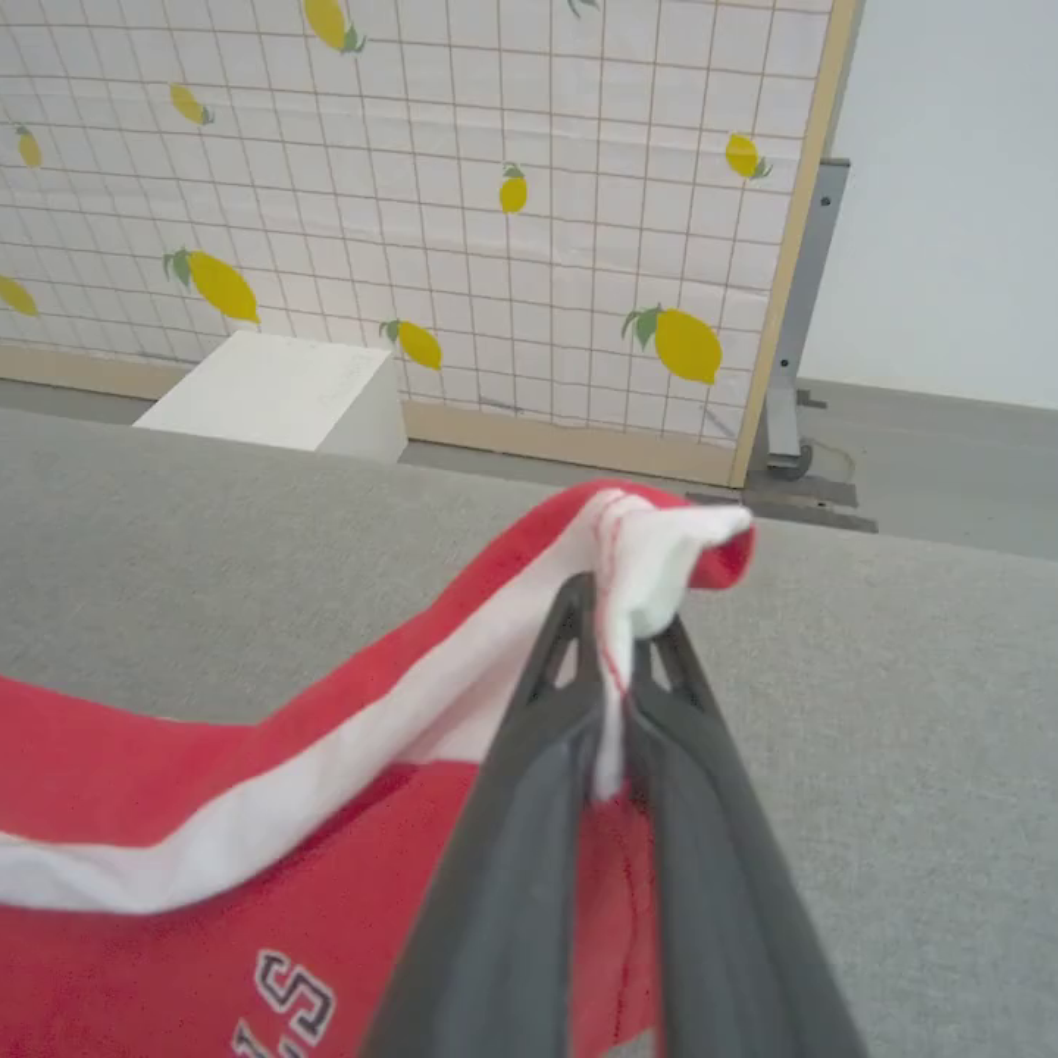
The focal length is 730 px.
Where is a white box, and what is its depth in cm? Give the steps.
Position in the image: (281, 391)
Endpoints: (183, 378), (400, 408)
Size in pixels = sqrt((400 - 183)^2 + (408 - 378)^2) = 219 px
True size: about 25.4 cm
Distance = focal length * true size / size in pixels = 730 * 25.4 / 219 = 84.7 cm
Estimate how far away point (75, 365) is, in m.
1.029
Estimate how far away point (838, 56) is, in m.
0.618
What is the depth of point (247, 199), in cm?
81.0
